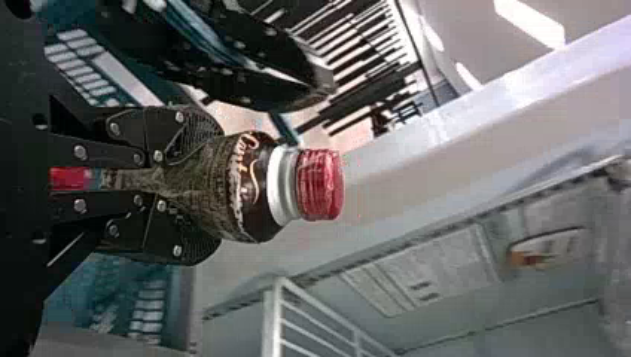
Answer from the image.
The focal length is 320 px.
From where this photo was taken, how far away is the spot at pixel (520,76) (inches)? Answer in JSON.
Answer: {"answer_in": 8.7}
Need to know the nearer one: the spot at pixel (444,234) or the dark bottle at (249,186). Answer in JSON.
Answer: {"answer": "dark bottle at (249,186)"}
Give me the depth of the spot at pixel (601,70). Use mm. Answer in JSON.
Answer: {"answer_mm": 198}
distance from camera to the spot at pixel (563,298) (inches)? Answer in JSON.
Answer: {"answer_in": 15.8}
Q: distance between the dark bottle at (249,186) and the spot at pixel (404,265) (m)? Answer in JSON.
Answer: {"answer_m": 0.231}
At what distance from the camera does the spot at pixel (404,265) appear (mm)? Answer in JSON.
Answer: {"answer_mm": 320}
